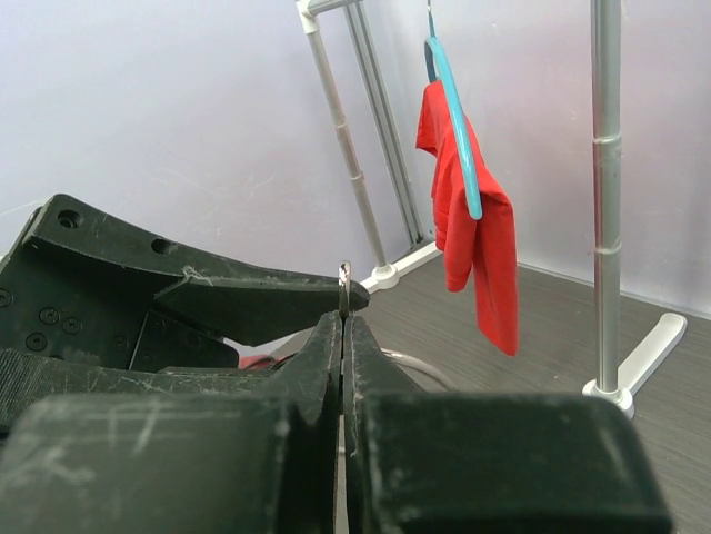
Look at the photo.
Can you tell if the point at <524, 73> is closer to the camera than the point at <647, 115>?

no

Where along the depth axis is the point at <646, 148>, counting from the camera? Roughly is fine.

60 cm

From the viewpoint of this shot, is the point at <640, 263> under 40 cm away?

no

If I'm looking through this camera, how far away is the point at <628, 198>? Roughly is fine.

65 cm

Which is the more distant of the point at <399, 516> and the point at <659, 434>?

the point at <659, 434>

